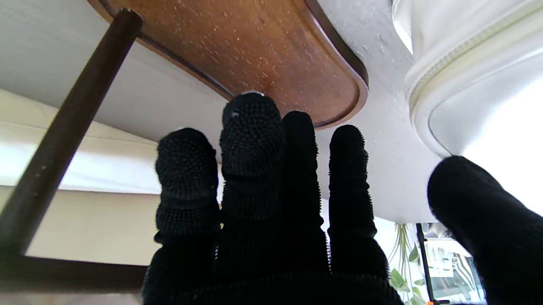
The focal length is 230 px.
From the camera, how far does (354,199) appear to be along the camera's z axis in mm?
89

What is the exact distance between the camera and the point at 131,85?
22.6cm

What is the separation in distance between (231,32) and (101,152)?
0.26 metres

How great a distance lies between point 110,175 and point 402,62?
35.1 centimetres

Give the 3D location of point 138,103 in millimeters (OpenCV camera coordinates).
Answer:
(-153, -52, 256)

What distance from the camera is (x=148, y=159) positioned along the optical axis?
1.094 feet

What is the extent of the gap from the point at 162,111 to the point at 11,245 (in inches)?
7.49

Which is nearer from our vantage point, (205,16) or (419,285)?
(205,16)

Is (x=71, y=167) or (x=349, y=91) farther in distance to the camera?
(x=71, y=167)

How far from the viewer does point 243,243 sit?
0.06 meters

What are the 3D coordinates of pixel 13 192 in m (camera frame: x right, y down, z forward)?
(-0.120, 0.019, 0.103)

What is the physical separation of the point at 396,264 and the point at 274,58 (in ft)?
2.78

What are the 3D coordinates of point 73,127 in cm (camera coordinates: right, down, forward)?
(-10.5, -1.2, 11.9)

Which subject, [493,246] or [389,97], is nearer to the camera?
[493,246]

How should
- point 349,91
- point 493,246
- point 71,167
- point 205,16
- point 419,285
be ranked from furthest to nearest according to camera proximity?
point 419,285
point 71,167
point 349,91
point 205,16
point 493,246

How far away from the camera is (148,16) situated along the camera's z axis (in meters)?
0.15

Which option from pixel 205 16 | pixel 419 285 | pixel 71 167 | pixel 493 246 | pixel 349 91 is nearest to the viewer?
pixel 493 246

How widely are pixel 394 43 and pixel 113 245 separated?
1.215 feet

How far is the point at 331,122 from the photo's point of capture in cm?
24.1

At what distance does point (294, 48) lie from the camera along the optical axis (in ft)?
0.54

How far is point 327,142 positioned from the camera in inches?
11.91

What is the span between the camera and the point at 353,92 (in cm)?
20.0

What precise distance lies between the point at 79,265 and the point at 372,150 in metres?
0.30
